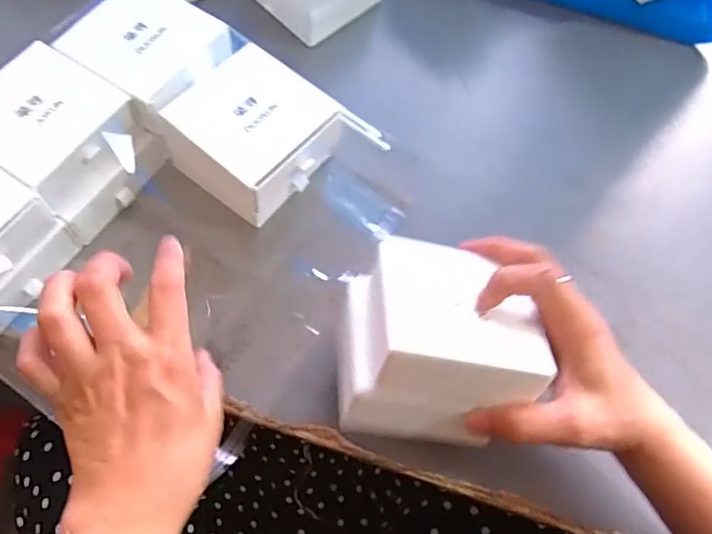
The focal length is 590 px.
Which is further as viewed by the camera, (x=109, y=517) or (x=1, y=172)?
(x=1, y=172)

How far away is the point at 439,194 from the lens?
0.529 metres

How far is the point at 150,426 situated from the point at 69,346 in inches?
2.15

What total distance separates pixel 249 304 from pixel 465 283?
161mm

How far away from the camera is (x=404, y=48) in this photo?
57.5 cm

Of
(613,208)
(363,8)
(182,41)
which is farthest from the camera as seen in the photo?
(363,8)

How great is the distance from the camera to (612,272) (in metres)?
0.470

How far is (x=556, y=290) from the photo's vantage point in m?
0.323

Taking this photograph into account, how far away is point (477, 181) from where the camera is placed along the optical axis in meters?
0.538

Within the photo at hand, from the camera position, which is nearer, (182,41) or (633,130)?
(182,41)

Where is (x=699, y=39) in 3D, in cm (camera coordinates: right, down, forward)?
(31.5, -20.9, 57.4)

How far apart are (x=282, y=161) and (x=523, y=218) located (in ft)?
0.736

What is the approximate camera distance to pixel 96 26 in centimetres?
43.3

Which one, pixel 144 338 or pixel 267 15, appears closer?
pixel 144 338

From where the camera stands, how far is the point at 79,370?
27.6 cm

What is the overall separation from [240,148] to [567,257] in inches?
10.73

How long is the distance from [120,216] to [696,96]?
1.670 ft

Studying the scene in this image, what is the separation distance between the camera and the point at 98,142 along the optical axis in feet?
1.315

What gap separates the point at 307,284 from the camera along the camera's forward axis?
43.6cm

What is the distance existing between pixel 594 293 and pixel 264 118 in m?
0.283

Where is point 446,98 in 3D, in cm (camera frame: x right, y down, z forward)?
(8.3, -15.7, 56.7)

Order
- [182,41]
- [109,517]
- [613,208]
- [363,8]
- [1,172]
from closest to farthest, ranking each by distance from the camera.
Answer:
1. [109,517]
2. [1,172]
3. [182,41]
4. [613,208]
5. [363,8]

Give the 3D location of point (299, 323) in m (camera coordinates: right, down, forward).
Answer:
(-0.042, 0.042, 0.423)
